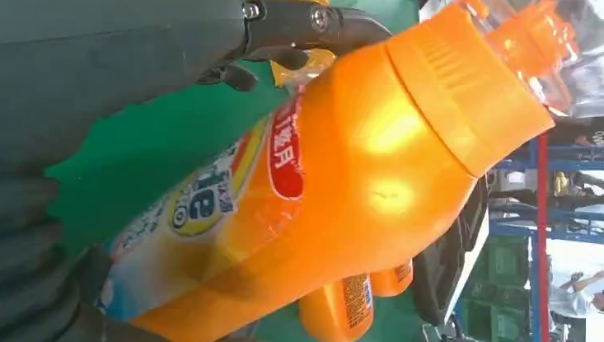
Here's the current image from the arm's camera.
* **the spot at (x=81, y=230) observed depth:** 25 centimeters
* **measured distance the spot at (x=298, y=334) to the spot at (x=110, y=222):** 27 centimeters
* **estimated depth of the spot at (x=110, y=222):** 26 centimeters
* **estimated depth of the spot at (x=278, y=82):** 39 centimeters
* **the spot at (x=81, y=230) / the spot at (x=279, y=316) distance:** 24 centimeters
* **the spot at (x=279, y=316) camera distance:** 41 centimeters
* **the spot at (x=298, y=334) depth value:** 43 centimeters
